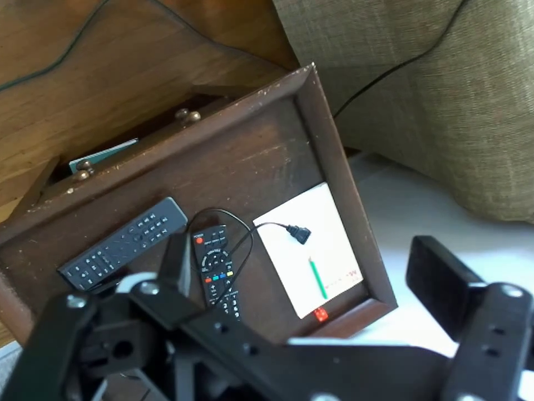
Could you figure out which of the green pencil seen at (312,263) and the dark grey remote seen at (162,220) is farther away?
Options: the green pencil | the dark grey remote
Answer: the green pencil
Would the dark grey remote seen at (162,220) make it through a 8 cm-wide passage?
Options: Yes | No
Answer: Yes
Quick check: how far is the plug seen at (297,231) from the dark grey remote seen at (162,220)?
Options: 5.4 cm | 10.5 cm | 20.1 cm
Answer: 20.1 cm
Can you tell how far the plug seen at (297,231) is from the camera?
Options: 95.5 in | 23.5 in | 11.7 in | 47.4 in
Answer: 23.5 in
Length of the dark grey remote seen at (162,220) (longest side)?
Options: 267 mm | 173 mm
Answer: 173 mm
